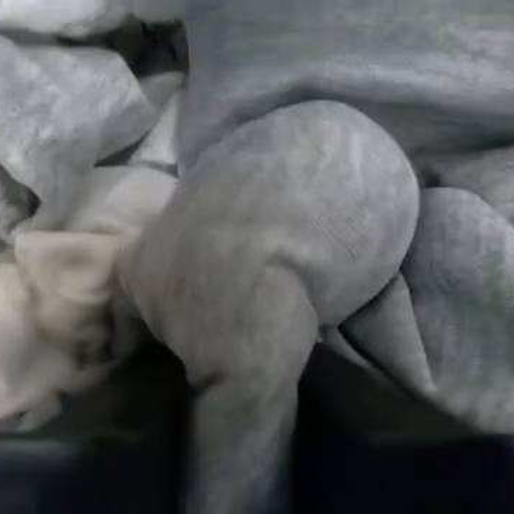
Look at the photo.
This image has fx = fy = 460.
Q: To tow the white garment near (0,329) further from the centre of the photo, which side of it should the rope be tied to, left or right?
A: Left
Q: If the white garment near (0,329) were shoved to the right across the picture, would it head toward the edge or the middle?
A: The middle
